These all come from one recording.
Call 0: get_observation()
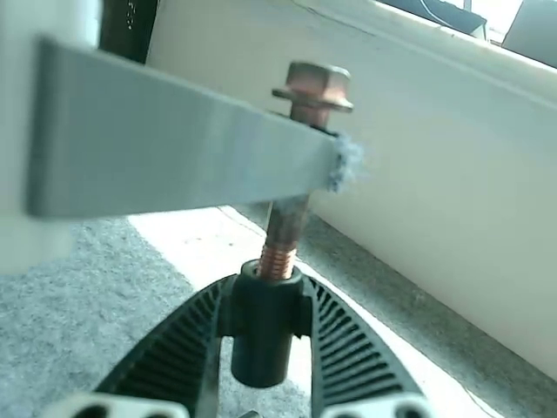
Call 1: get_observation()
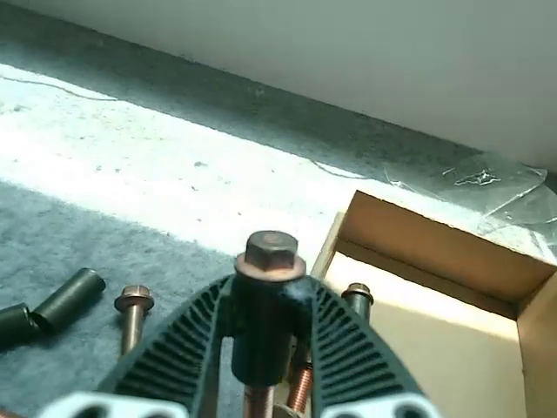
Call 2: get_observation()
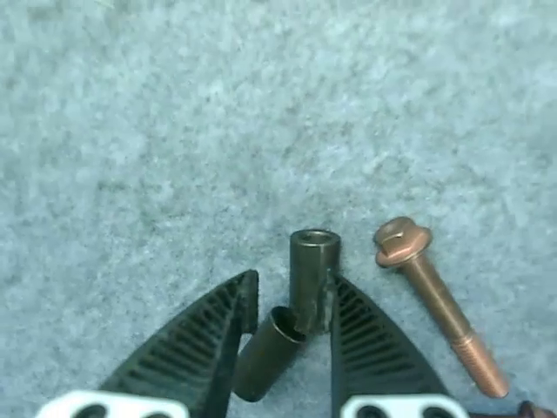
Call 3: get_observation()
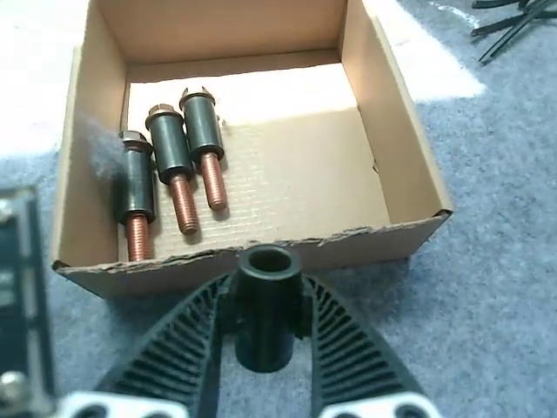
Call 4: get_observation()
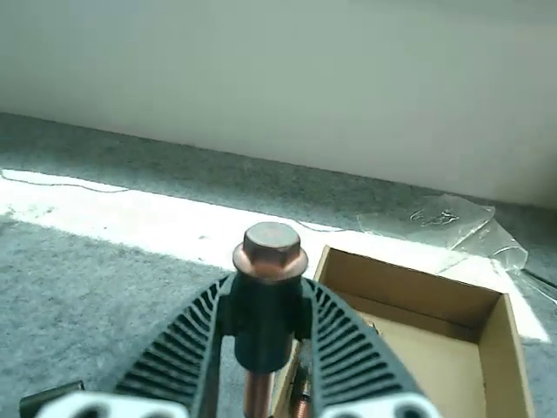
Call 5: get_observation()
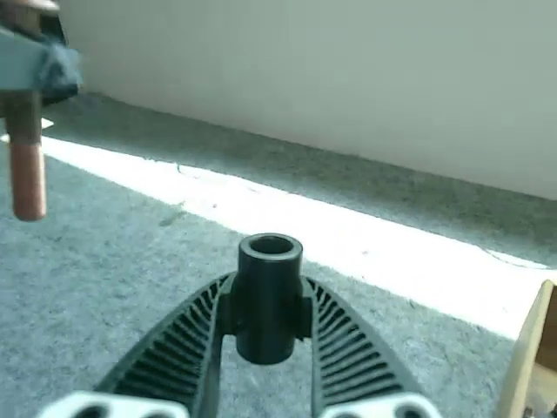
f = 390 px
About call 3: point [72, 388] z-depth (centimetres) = 16.5
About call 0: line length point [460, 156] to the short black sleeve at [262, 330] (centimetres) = 39.1
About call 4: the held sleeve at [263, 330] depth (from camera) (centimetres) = 10.8
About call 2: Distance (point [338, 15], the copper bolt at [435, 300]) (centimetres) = 9.9
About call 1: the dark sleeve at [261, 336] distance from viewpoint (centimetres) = 10.9
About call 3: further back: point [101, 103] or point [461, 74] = point [461, 74]
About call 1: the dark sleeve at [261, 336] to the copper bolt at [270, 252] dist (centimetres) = 2.4
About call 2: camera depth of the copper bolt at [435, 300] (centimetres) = 13.3
